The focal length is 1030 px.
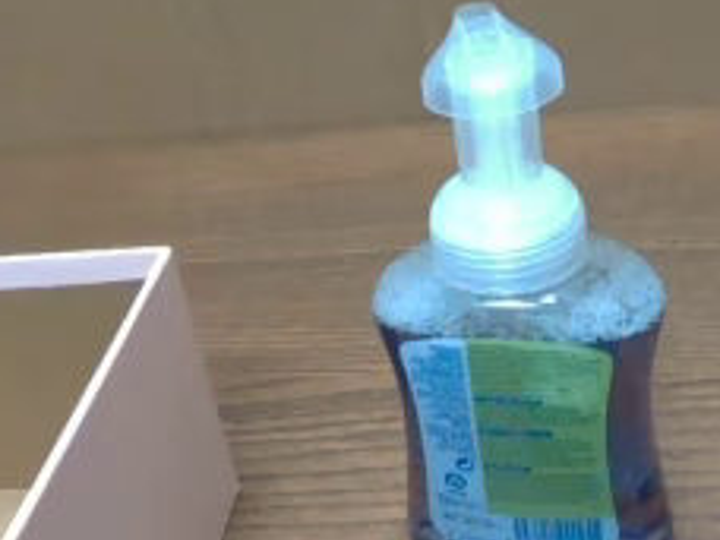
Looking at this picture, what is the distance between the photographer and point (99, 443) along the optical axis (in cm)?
26.7

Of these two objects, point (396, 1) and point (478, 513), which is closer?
point (478, 513)

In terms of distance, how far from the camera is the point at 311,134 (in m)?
0.650

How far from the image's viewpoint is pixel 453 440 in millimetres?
299

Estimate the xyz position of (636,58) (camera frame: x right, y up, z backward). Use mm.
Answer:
(161, 124, -590)

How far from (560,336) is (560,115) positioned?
1.214 feet

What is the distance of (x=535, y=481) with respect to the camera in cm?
29.8

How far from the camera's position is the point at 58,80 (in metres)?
0.667

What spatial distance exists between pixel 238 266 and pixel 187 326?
18.4 centimetres

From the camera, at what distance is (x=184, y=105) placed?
660 mm

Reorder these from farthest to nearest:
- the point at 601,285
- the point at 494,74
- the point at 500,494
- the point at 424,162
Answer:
the point at 424,162 > the point at 500,494 > the point at 601,285 > the point at 494,74

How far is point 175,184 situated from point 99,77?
10.5 cm

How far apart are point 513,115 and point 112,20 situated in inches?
17.53

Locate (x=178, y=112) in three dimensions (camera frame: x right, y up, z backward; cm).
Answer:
(-11.8, 10.4, -66.4)

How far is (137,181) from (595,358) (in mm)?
416

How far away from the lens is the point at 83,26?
64.3 cm

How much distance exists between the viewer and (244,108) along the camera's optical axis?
25.76 inches

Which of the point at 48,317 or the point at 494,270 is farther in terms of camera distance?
the point at 48,317

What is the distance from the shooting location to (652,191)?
0.520 m

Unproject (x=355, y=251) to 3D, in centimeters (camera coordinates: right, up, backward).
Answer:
(-0.2, 1.0, -51.6)

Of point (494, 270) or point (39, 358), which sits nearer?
point (494, 270)

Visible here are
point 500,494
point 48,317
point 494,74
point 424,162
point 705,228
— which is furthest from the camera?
point 424,162

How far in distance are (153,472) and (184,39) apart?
39.5 centimetres
